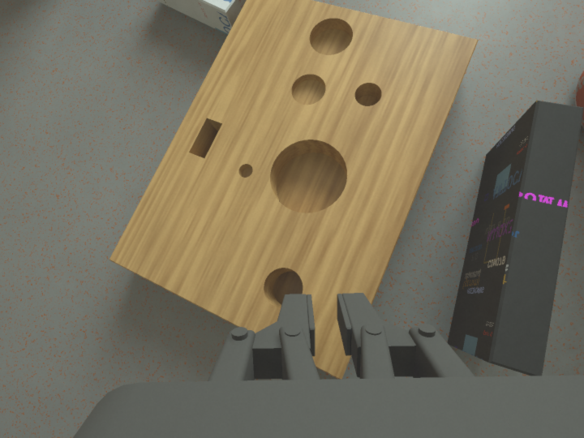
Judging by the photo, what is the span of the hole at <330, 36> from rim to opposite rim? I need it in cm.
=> 2
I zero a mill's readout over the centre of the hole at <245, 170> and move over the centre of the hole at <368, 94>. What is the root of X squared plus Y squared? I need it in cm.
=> 7
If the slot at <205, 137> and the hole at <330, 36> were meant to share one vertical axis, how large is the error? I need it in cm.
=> 8
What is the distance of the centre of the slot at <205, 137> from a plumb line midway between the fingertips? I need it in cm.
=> 10
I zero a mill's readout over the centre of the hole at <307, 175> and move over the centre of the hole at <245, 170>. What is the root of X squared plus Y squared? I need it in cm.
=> 3
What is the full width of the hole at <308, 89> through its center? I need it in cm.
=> 2
